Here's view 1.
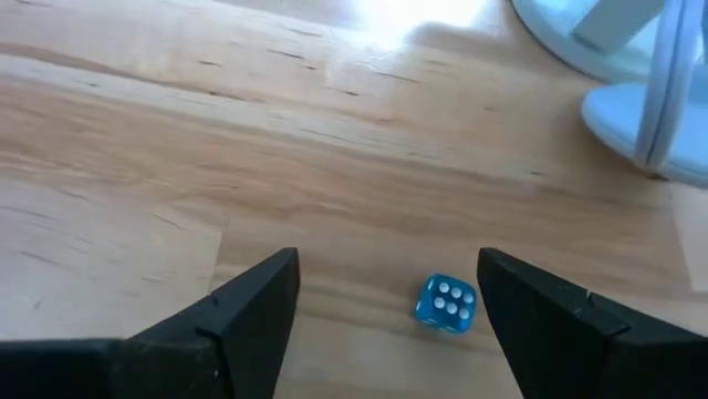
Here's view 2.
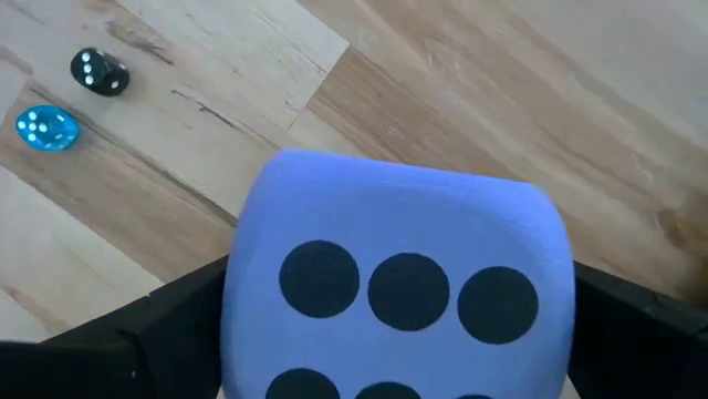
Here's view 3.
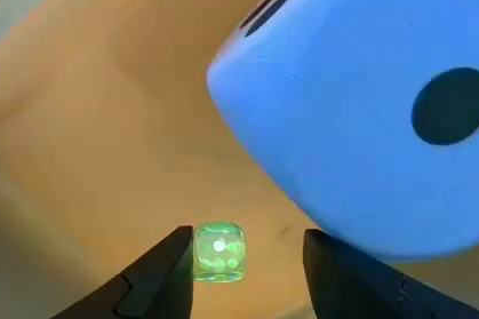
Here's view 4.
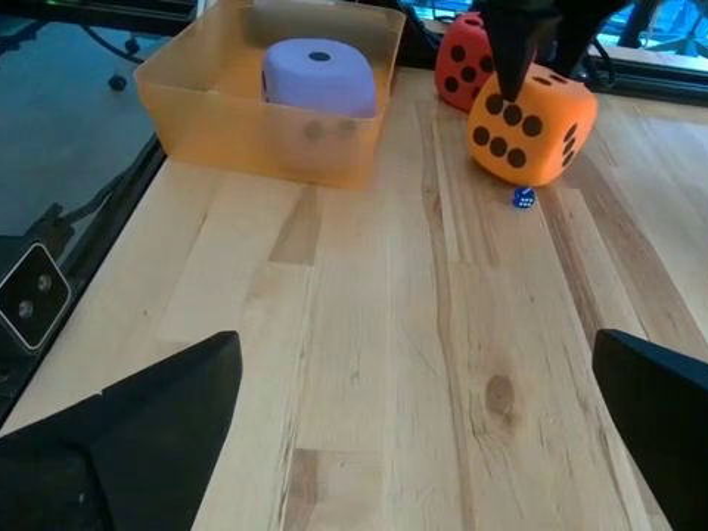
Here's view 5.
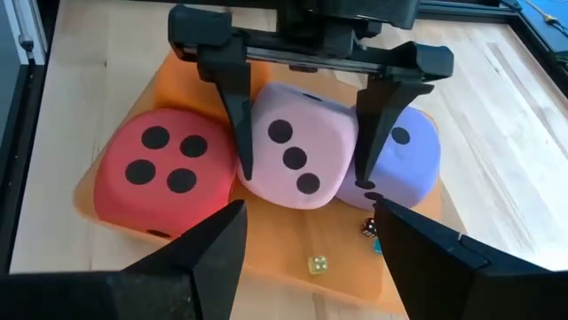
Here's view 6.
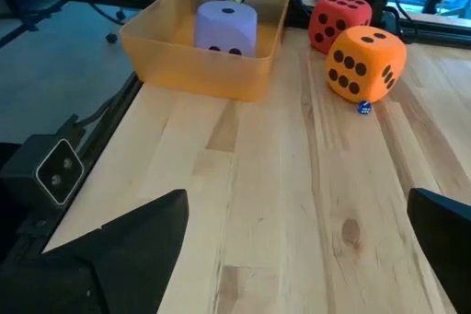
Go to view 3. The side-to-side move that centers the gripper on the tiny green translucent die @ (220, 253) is 0.008m left.
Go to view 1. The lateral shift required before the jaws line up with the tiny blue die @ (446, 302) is 0.015m right.
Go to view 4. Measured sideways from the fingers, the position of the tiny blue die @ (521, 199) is 0.105m right.
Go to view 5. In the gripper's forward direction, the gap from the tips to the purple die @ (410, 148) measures 0.121m.
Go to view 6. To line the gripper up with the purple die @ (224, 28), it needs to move 0.075m left.
